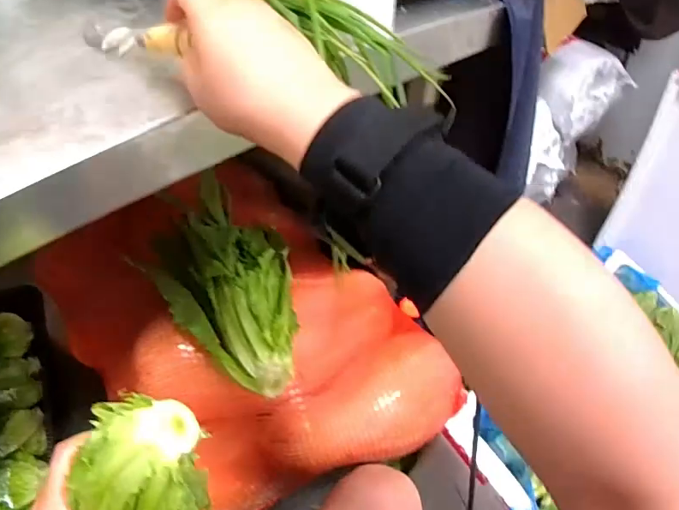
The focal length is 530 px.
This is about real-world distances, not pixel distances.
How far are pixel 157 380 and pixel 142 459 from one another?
282 mm

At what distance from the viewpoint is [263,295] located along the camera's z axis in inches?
22.24

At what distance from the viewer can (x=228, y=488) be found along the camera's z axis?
0.60 m

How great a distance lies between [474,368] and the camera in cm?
22.0

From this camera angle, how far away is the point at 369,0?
41.2 cm

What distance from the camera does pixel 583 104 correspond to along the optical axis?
101.9 cm

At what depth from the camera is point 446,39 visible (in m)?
0.49

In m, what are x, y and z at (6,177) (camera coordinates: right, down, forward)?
(-0.195, -0.048, 0.265)

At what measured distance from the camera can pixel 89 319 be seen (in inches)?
28.52

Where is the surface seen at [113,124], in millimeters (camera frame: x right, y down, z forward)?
(-140, -85, 305)

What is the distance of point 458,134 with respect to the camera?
750 millimetres

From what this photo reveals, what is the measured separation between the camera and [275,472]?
2.022ft

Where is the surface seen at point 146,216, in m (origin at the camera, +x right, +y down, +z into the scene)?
(-0.260, -0.053, 0.677)
